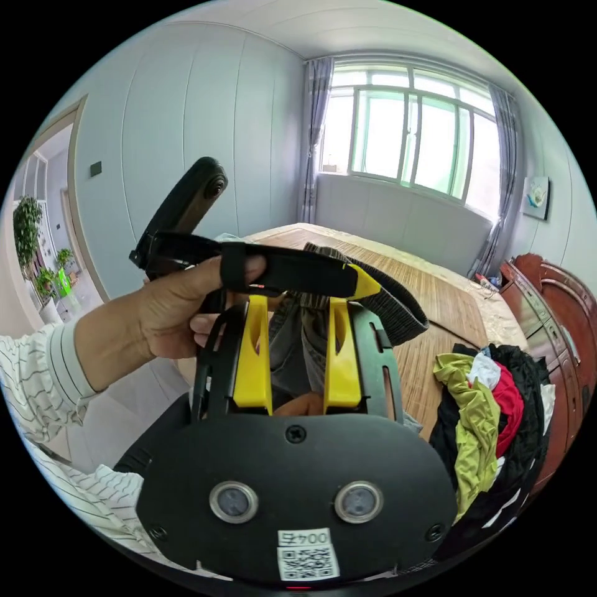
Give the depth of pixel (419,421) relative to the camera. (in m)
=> Looks like 0.36 m.
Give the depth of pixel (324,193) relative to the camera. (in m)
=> Looks like 2.21 m.
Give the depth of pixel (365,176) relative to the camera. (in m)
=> Looks like 1.84 m.
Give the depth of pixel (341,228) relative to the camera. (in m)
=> Looks like 2.30 m.
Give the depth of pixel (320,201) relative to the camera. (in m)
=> Looks like 2.30 m.
